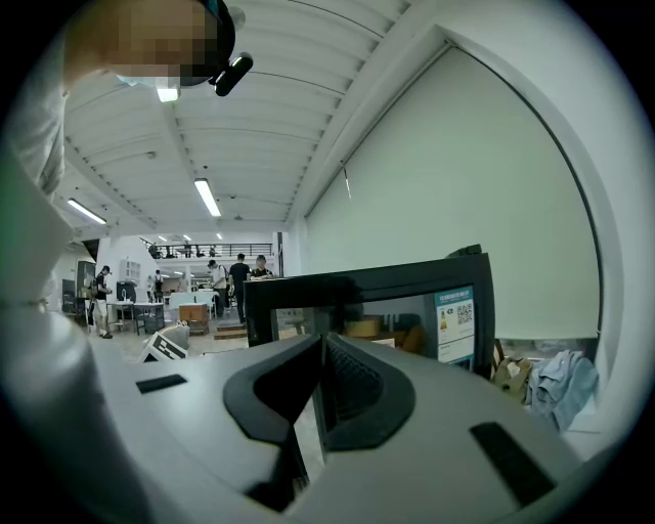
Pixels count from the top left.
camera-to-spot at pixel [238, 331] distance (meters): 3.04
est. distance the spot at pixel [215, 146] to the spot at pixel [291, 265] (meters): 2.80
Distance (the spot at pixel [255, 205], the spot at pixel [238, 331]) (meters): 2.87
